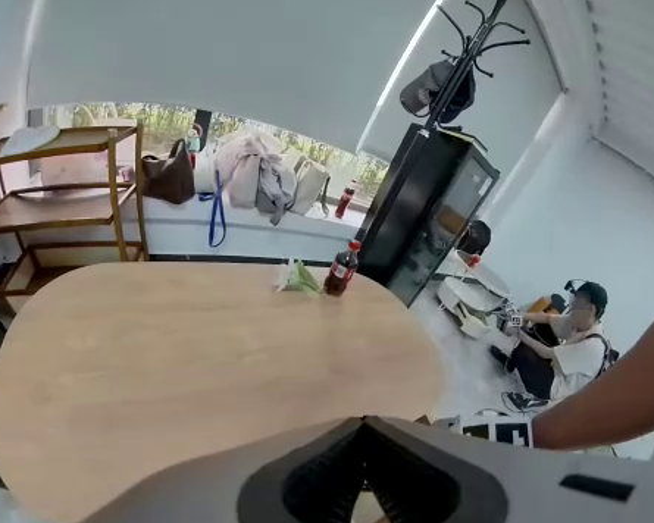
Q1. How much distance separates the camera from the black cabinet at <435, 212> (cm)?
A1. 98.0 cm or so.

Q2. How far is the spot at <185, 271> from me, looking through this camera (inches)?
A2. Depth: 19.6 in.

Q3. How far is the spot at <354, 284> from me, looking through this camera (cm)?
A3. Approximately 69.4 cm.

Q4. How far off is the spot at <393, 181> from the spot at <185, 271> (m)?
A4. approx 0.856 m

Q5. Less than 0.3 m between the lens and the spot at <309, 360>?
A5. nope

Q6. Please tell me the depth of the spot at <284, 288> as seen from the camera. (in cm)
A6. It's roughly 55.6 cm from the lens.

